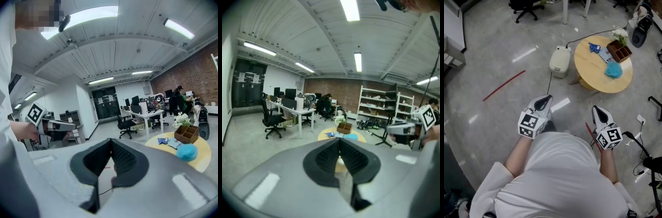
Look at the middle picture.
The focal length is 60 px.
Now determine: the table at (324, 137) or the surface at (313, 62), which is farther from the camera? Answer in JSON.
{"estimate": "surface at (313, 62)"}
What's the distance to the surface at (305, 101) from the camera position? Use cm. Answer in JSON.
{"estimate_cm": 165.7}
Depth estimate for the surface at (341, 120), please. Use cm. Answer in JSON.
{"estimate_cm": 97.8}
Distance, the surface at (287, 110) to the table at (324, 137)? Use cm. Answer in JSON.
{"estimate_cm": 150.7}
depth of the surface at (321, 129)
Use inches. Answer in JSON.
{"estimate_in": 91.6}
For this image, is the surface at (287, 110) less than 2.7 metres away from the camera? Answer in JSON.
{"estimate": true}
